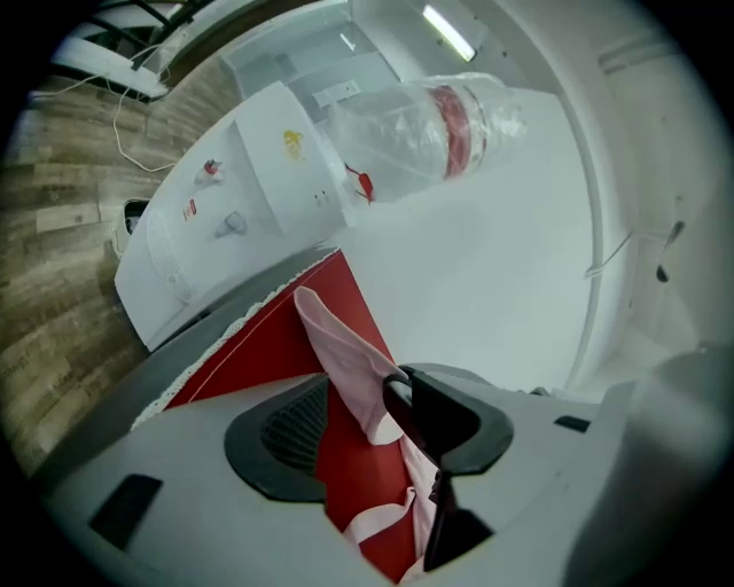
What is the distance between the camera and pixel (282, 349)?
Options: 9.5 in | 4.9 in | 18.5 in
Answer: 4.9 in
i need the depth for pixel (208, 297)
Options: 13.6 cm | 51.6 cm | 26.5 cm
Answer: 26.5 cm
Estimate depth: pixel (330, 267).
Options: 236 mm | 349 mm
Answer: 349 mm
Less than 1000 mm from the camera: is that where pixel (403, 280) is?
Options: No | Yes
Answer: Yes
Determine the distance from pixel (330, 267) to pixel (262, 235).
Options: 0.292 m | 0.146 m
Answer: 0.146 m
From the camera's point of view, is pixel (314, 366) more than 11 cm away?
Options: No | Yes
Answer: Yes
